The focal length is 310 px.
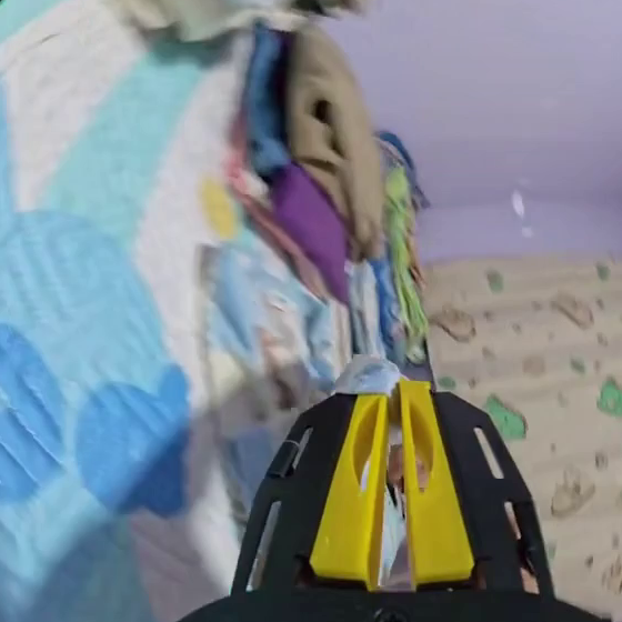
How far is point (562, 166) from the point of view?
1166 mm

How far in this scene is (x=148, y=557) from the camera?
0.098 meters

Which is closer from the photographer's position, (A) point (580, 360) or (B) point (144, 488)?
(B) point (144, 488)

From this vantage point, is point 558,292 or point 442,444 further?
point 558,292

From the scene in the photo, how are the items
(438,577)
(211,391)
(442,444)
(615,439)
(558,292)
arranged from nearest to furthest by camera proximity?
1. (438,577)
2. (442,444)
3. (211,391)
4. (615,439)
5. (558,292)

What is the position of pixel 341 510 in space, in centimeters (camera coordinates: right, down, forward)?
(0.5, 4.8, 6.6)

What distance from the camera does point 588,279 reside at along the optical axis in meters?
1.103

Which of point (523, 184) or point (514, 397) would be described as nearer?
point (514, 397)

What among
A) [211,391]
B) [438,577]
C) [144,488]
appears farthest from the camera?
[211,391]

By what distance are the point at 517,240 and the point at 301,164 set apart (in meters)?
1.494

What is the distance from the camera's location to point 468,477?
66 millimetres

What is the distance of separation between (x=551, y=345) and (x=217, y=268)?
133.4 cm

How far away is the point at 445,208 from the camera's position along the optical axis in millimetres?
1546

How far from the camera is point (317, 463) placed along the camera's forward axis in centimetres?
8.1

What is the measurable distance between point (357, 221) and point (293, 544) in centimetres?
37.7

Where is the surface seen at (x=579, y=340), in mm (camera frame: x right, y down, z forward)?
(1129, 71, 1003)

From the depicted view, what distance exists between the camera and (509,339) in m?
1.107

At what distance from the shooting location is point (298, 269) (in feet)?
1.346

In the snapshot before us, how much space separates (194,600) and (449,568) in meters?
0.133

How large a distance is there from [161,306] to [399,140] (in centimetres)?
131.4

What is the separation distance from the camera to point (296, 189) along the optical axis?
28.2 centimetres

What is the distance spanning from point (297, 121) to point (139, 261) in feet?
0.530

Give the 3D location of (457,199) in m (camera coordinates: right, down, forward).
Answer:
(0.717, -0.617, 1.492)
